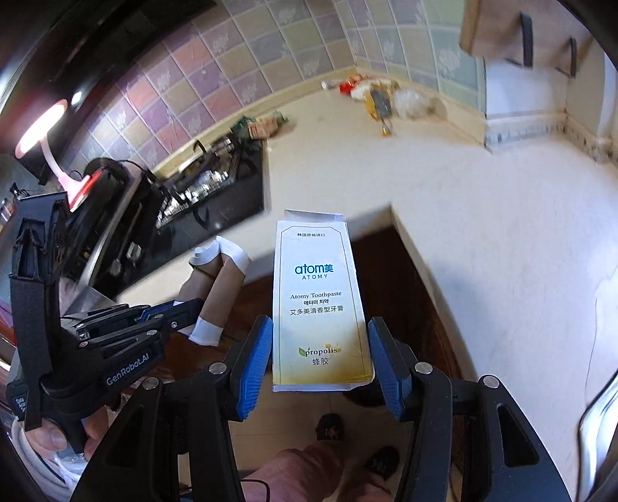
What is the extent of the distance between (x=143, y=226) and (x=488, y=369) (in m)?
0.701

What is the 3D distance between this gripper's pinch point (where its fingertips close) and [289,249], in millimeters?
49

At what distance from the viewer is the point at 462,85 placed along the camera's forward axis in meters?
0.236

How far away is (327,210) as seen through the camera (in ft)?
0.913

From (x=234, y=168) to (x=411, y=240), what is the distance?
0.350m

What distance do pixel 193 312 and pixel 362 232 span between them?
8.06 inches

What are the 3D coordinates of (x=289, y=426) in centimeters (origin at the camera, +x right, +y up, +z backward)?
(-11.4, -66.6, -80.5)

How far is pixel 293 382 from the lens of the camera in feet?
0.313

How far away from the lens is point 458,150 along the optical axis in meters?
0.261

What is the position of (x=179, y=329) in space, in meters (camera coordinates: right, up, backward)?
(-0.098, -0.047, -0.145)

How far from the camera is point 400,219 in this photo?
237 millimetres

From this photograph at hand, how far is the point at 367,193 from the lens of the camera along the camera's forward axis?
0.272m

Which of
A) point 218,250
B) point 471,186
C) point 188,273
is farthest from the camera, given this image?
point 188,273

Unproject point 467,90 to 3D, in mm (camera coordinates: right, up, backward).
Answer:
(222, 254, -234)

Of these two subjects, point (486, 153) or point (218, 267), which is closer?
point (218, 267)

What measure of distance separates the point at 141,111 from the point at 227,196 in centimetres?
56.2

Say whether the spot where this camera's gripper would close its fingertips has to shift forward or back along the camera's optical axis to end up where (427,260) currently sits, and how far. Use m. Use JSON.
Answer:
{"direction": "forward", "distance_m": 0.072}

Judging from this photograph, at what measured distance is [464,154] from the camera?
0.254 metres

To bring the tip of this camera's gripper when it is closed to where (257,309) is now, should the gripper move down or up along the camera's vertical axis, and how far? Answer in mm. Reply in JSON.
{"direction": "down", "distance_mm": 44}

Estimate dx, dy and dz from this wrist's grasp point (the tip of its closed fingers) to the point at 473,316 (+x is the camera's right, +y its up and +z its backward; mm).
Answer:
(124, -7, -31)

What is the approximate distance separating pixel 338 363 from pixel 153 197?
2.419ft

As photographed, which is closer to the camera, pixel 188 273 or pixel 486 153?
pixel 486 153

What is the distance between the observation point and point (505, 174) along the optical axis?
0.707 ft

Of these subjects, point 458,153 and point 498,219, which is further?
point 458,153

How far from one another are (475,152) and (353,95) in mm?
304

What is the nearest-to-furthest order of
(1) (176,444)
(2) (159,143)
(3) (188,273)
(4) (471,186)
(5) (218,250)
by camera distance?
(1) (176,444) < (5) (218,250) < (4) (471,186) < (3) (188,273) < (2) (159,143)

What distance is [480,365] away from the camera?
0.454 ft
